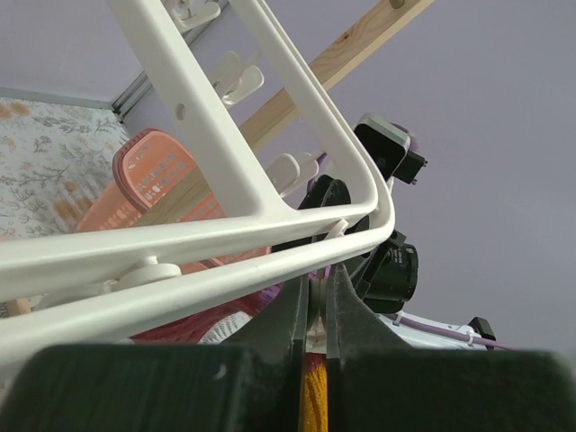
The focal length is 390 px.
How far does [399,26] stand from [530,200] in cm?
52.6

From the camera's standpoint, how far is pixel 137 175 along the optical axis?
708mm

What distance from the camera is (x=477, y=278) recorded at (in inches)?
28.09

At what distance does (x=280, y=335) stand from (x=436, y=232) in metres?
0.713

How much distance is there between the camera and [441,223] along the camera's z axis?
28.55 inches

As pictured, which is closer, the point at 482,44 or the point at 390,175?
the point at 390,175

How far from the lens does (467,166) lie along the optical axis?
0.692 meters

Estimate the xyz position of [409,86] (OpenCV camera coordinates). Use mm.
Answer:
(232, -245, 716)

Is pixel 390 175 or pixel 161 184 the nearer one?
pixel 390 175

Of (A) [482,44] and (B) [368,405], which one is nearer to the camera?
(B) [368,405]

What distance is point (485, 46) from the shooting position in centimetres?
65.3

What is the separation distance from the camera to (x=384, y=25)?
0.934 feet

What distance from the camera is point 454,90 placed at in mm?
684

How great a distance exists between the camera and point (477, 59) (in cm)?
66.1

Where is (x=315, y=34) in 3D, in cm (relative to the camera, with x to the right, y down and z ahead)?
(5.7, -36.5, 77.7)

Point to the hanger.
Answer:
(212, 144)

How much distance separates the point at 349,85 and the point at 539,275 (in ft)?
1.684

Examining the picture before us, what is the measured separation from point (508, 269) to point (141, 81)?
2.896 ft
